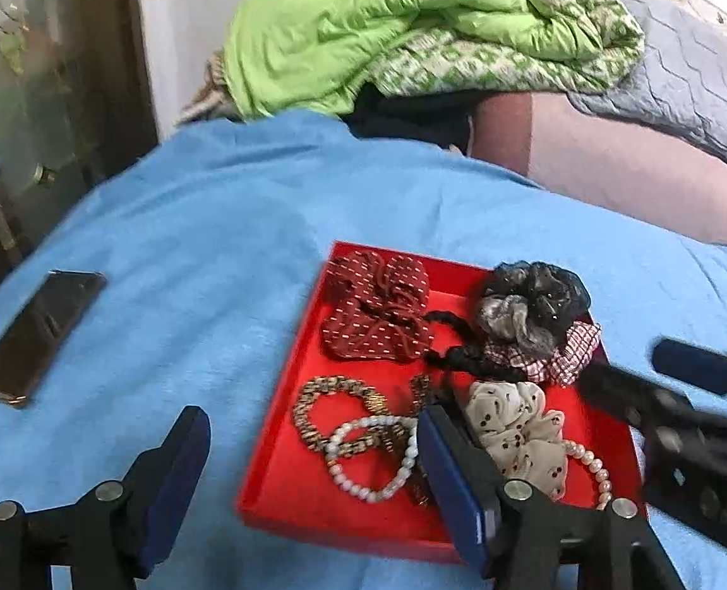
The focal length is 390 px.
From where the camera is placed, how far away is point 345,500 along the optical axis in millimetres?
191

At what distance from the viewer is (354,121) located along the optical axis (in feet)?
2.16

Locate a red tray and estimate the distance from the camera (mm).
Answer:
(292, 496), 189 mm

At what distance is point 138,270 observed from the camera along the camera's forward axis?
0.33 meters

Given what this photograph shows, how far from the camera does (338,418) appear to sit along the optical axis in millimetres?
232

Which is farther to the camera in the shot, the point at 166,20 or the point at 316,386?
the point at 166,20

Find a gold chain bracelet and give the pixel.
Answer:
[336,402]

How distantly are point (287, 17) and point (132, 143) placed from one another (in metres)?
0.59

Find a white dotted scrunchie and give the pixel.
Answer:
(514, 427)

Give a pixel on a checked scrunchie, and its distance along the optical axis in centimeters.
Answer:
(570, 354), 24.6 centimeters

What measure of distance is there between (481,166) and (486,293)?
39.9cm

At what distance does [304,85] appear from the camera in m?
0.61

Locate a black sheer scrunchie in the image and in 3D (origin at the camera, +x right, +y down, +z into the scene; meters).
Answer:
[533, 301], at (0.122, 0.003, 0.260)

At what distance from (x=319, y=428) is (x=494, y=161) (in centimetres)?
60.9

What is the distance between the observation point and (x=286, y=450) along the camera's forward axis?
21.0 cm

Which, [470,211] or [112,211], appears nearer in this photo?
[112,211]

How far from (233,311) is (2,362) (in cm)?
21.5

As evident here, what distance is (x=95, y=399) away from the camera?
0.22 metres

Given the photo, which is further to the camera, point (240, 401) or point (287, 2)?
point (287, 2)

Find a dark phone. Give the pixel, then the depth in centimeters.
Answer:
(40,335), 24.5 centimeters

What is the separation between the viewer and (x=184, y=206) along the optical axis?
1.384 feet

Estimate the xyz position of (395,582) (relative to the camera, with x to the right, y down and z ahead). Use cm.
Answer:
(2.1, 14.7, 16.1)

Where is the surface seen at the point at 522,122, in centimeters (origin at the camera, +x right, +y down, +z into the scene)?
(29.3, -30.8, 60.9)
